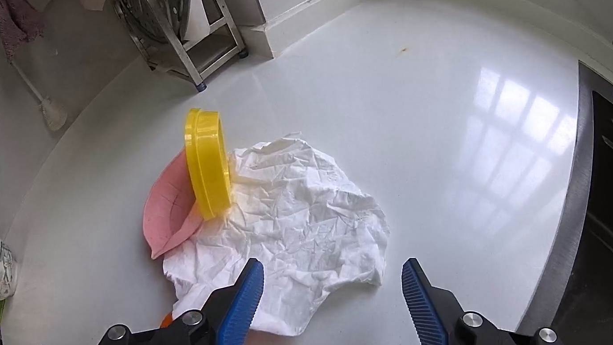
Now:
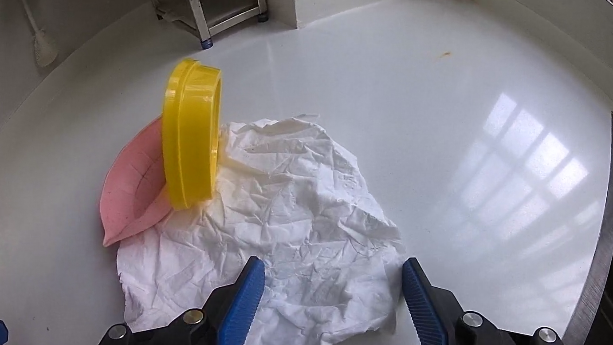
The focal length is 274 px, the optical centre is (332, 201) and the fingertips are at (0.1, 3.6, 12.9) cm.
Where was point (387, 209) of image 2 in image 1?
[365, 188]
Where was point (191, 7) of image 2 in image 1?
[180, 59]
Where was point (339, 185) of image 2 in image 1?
[325, 179]
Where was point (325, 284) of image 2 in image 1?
[325, 254]
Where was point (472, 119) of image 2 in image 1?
[441, 98]
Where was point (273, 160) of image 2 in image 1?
[272, 171]
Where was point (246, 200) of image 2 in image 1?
[258, 204]
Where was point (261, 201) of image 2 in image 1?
[269, 202]
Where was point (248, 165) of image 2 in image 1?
[254, 178]
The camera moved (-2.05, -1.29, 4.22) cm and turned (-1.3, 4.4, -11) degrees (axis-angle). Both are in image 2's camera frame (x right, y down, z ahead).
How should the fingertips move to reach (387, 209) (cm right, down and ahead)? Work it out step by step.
Same point in image 1: (365, 188)
Lens distortion: small
Without the rotation = (365, 188) rotated by (1.3, -4.4, 11) degrees = (346, 186)
Parallax in x = 346 - 387 = -41 px
Pixels from centre = 346 - 332 = 14 px
Depth = (focal length · move right - pixels from centre · move ahead) / parallax = (274 · (-2.05) - 14 · 4.22) / (-41) = (-561.7 - 59.08) / (-41) = -620.78 / (-41) = 15.1 cm
Right of the camera = (x - centre x) · depth / focal length = (387 - 332) · 15.1 / 274 = 3.0 cm
Down from the camera = (y - centre y) · depth / focal length = (209 - 201) · 15.1 / 274 = 0.4 cm
Offset = (right, down, depth) - fingertips = (3.0, 0.4, 15.1) - (0.1, 3.6, 12.9) = (2.9, -3.2, 2.2) cm
Between the fingers? no
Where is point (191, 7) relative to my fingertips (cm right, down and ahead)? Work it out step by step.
Same point in image 1: (180, 59)
Lens distortion: too large to triangulate
Depth ≈ 18.1 cm
Right of the camera ≈ -13.2 cm
Down from the camera ≈ -18.1 cm
Offset = (right, down, depth) - fingertips = (-13.2, -18.1, 18.1) - (0.1, 3.6, 12.9) = (-13.3, -21.7, 5.2) cm
Between the fingers? no
